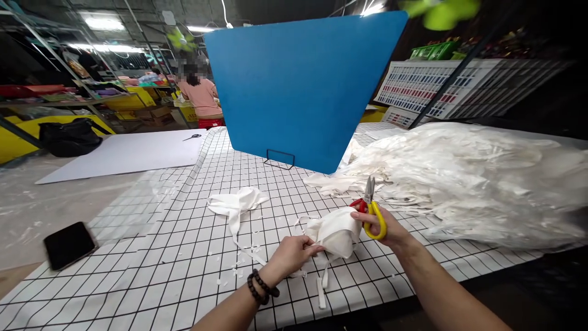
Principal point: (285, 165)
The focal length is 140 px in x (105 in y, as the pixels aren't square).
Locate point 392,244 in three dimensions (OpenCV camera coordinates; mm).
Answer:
(215, 209, 289)

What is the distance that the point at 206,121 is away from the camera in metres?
2.017

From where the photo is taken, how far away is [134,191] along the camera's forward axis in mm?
574

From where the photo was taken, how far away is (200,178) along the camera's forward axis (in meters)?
0.623

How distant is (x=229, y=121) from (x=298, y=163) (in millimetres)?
425

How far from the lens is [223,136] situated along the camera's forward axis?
39.13 inches

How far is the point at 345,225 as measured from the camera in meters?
0.310

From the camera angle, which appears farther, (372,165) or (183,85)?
(183,85)

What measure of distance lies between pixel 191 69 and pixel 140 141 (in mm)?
1431

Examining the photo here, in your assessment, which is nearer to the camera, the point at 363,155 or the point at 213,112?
the point at 363,155

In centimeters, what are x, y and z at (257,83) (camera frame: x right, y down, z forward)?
(-9.5, -38.6, 50.5)

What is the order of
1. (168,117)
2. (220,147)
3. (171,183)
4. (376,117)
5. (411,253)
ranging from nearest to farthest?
(411,253)
(171,183)
(220,147)
(376,117)
(168,117)

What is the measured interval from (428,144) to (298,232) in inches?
26.87

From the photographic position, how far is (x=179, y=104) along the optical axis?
6.950 ft

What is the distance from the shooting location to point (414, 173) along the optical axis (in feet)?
1.737

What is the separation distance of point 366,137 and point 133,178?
1366 mm

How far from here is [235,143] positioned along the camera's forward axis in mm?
798

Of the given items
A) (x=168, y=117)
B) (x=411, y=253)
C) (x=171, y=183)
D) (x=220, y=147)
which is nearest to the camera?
(x=411, y=253)

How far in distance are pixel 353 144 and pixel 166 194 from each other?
892 millimetres

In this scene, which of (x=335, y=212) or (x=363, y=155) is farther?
(x=363, y=155)

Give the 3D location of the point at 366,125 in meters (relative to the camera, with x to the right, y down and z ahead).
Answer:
(0.726, -0.483, 1.278)

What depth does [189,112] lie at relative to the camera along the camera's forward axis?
3.010 meters

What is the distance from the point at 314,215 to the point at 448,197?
44.9cm
